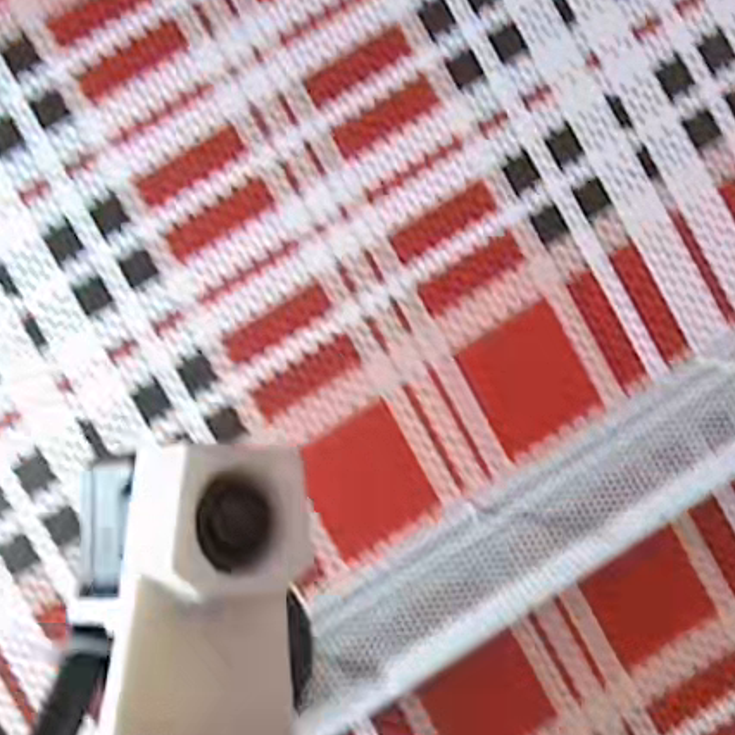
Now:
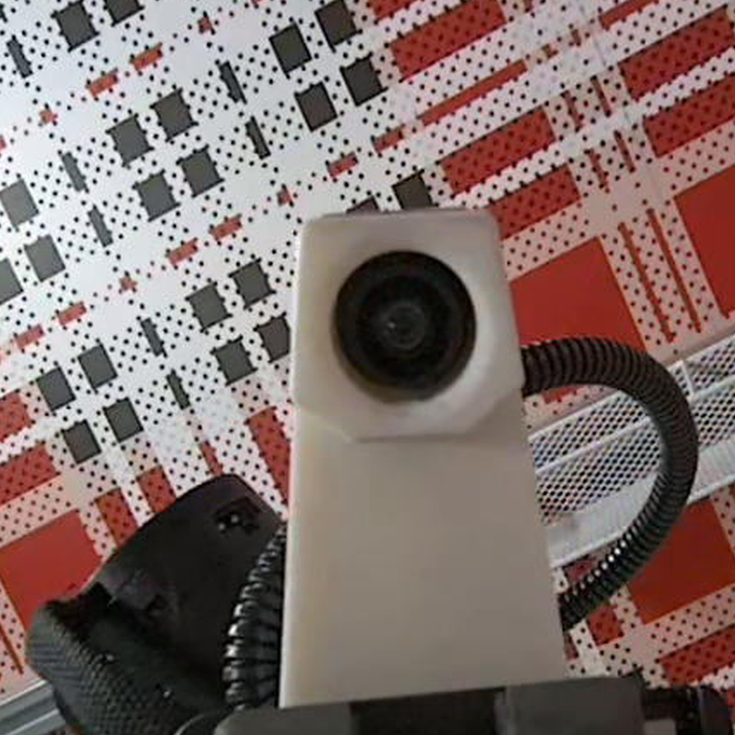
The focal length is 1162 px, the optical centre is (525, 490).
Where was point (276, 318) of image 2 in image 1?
[64, 508]
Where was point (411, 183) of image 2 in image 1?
[194, 362]
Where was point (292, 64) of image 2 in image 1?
[66, 258]
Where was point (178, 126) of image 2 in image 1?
out of view
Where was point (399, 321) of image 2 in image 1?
moved
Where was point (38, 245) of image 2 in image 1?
out of view
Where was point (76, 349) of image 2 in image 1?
out of view
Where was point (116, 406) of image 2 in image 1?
out of view
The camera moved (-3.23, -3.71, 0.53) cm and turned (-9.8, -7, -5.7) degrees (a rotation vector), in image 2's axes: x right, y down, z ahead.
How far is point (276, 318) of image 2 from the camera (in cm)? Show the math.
In image 1: (64, 508)
Lens distortion: small, but non-square pixels can throw off triangulation
Depth ≈ 70.7 cm
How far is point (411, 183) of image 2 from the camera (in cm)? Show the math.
In image 1: (194, 362)
Lens distortion: small, but non-square pixels can throw off triangulation
Depth ≈ 68.9 cm
